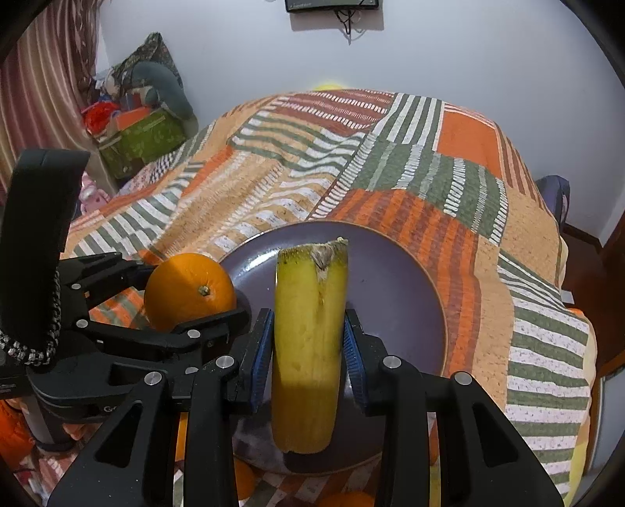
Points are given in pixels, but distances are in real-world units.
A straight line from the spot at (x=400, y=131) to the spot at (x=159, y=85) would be 141.1 cm long.
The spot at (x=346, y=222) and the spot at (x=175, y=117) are 151.1 cm apart.
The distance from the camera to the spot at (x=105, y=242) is 25.1 cm.
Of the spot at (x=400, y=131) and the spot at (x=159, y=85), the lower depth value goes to the spot at (x=400, y=131).
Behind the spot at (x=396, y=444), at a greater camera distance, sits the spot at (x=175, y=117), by 109.7 cm.
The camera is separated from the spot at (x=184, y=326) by 11.2 cm.
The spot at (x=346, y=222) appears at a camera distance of 20.5 cm.
